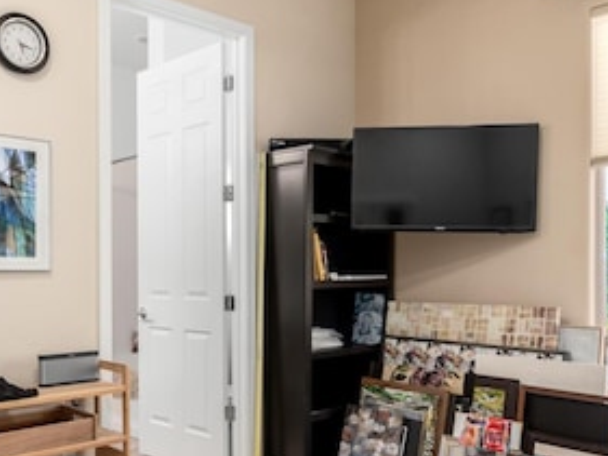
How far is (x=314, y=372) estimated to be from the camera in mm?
3745

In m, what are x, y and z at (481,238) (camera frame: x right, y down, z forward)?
(0.89, 0.06, 3.68)

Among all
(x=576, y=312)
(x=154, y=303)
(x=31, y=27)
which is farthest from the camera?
(x=154, y=303)

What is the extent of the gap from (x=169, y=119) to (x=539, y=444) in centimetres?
254

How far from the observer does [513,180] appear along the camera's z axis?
3.46m

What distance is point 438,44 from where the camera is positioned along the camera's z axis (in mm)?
3898

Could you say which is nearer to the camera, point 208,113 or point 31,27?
point 31,27

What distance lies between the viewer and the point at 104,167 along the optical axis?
2.98 metres

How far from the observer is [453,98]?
12.5 feet

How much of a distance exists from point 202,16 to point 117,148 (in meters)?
2.96

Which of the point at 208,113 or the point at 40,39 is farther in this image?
the point at 208,113

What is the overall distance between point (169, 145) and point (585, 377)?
2437 millimetres

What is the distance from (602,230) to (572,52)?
83 centimetres

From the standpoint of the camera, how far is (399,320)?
12.4 feet

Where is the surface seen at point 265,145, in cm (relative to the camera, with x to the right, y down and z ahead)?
(-22, -43, 379)

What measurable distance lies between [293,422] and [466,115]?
5.94 feet

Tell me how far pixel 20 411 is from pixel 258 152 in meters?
1.79

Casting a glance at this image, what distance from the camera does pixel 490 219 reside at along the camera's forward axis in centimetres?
347

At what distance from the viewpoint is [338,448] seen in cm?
369

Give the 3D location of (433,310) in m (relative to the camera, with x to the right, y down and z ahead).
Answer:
(0.66, 0.43, 3.68)

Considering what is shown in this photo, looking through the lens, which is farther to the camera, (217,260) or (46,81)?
(217,260)

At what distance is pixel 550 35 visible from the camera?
11.5 feet

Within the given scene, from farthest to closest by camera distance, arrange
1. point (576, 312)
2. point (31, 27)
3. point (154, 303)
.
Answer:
1. point (154, 303)
2. point (576, 312)
3. point (31, 27)
